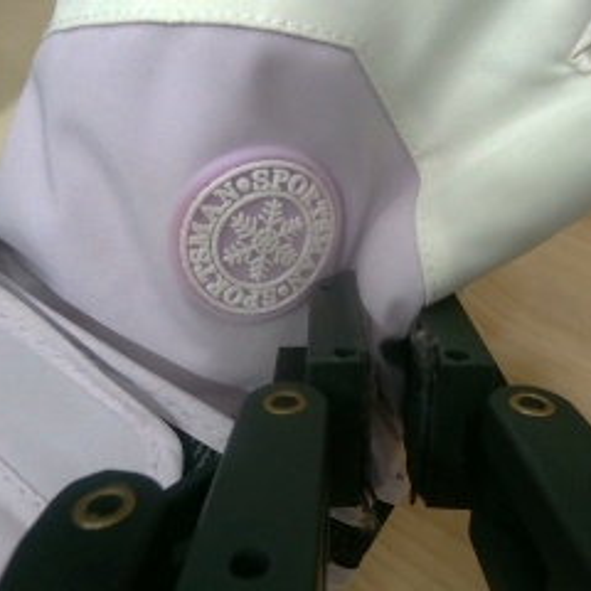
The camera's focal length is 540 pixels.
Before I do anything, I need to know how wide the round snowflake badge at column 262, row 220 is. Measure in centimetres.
2.6 cm

